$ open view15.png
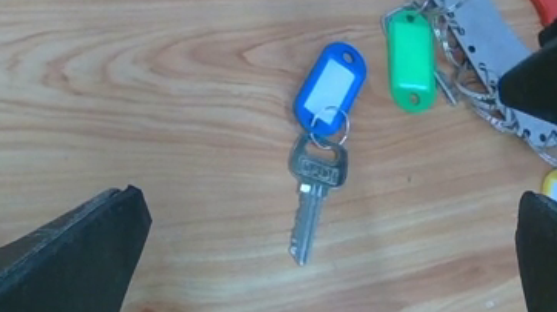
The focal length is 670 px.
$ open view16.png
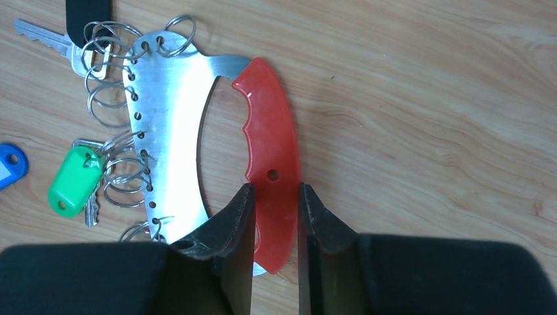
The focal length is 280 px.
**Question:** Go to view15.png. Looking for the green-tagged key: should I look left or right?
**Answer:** right

